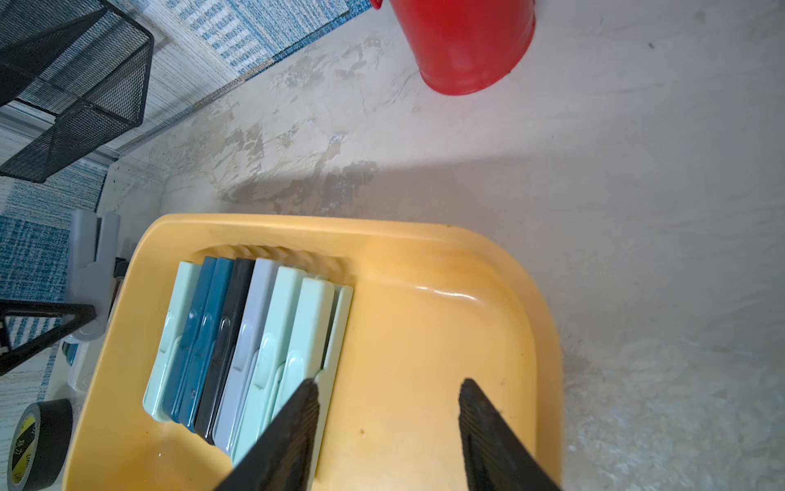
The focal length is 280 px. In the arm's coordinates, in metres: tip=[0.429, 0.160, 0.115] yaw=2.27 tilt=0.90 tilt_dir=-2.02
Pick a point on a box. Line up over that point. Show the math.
Box: at (424, 340)
Going straight down, the gripper lands at: (458, 375)
Error right in the image ≈ -0.022 m
Error up in the image ≈ 0.019 m
Image right, in the arm's axes = (cos(yaw), sin(yaw)) = (cos(2.27), sin(2.27)) = (-0.644, 0.765)
Image up, in the arm's axes = (-sin(yaw), cos(yaw)) = (-0.765, -0.644)
Move = error right * image right + error up * image up = -0.022 * (-0.644, 0.765) + 0.019 * (-0.765, -0.644) = (0.000, -0.029) m
New position = tip + move = (0.429, 0.160) + (0.000, -0.029) = (0.429, 0.131) m
Distance to move = sqrt(0.000^2 + (-0.029)^2) = 0.029 m
Lined up before the move (within 0.02 m)? 0.029 >= 0.02, so no
